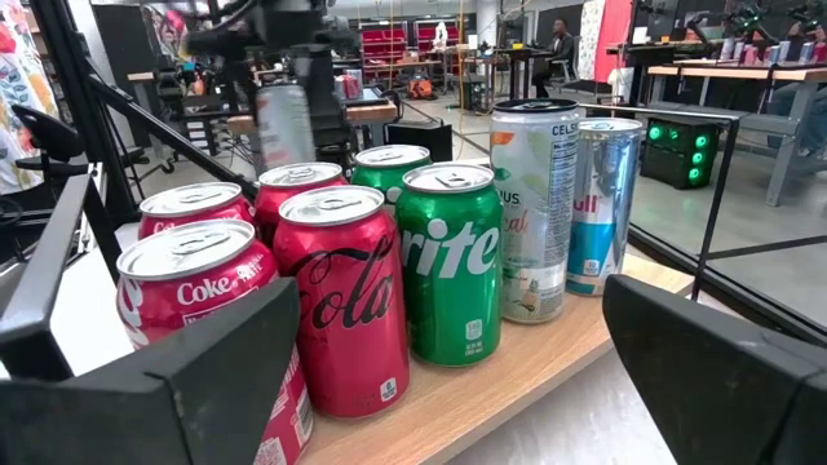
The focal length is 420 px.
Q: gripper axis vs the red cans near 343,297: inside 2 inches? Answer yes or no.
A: No.
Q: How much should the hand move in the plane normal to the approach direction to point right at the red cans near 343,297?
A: 0.046 metres left; 0.048 metres down.
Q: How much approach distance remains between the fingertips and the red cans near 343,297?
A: ~0.089 metres.
